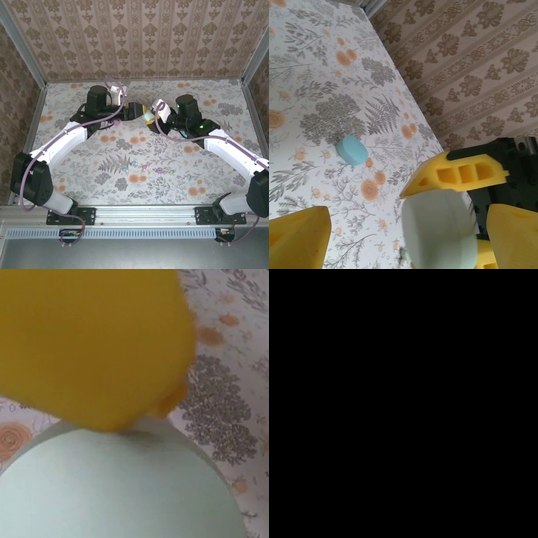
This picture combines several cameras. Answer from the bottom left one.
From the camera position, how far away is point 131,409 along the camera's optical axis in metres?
0.067

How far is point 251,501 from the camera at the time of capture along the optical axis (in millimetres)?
378

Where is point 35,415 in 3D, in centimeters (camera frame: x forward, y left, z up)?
(40.8, 8.7, -1.0)

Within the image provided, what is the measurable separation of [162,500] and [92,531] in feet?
0.036

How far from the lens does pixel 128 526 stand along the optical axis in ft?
0.215

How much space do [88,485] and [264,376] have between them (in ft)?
1.418

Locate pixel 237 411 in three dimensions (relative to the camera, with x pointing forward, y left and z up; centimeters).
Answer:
(44.0, -9.4, -0.8)

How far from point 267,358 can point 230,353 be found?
0.039 meters

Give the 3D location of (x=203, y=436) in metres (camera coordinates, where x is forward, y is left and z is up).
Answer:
(0.415, -0.060, -0.029)

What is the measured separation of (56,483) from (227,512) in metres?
0.025

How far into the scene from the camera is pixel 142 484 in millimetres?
68

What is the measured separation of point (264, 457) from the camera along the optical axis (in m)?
0.409

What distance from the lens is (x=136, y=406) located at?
0.068 metres

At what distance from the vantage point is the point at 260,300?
1.837 feet

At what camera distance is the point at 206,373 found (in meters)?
0.468

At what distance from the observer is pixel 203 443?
0.410m

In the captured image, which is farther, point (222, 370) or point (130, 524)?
point (222, 370)
